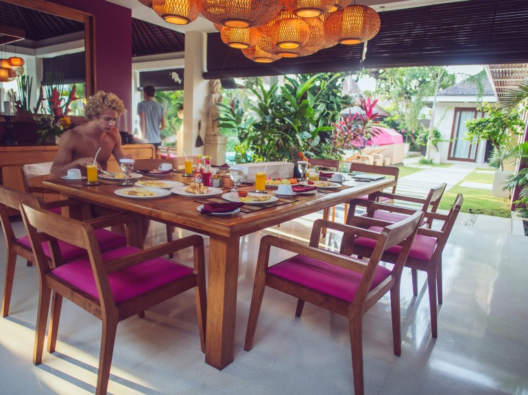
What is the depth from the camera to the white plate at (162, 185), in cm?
217.2
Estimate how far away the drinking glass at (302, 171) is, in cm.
258.0
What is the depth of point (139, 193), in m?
1.86
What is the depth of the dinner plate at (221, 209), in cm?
153.0
